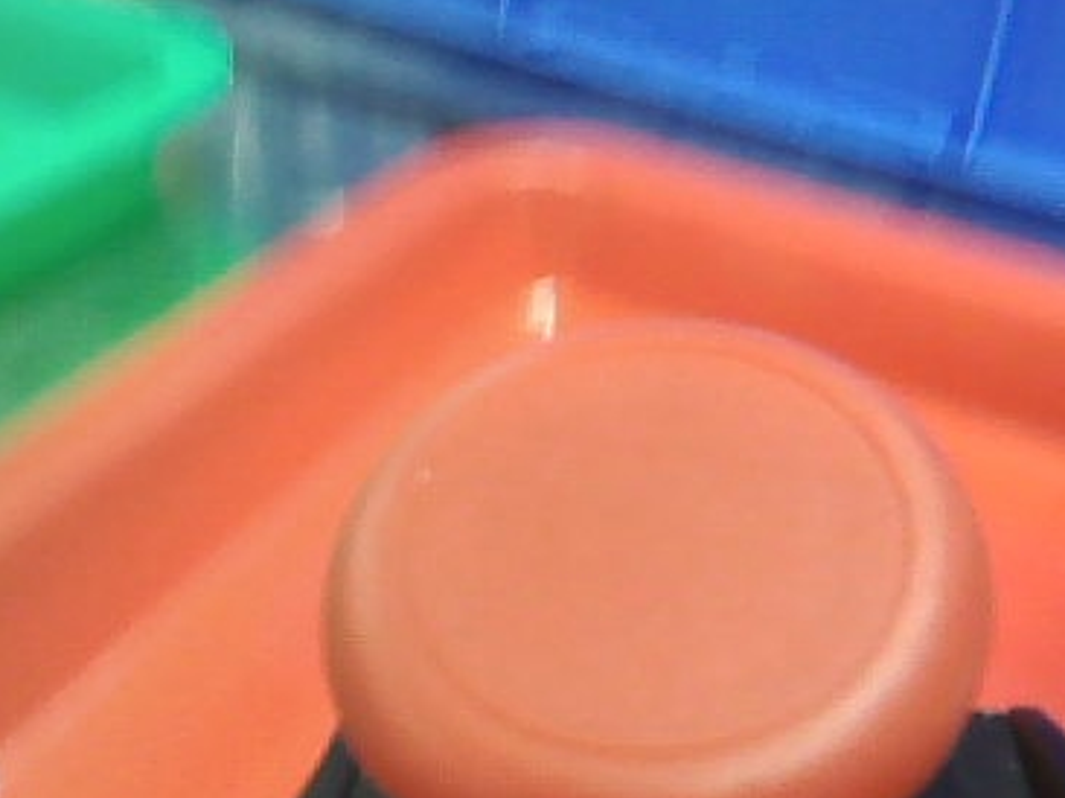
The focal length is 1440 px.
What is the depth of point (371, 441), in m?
0.27
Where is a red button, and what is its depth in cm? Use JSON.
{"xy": [664, 581], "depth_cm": 7.8}
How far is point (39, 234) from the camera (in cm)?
29.6
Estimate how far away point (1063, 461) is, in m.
0.28
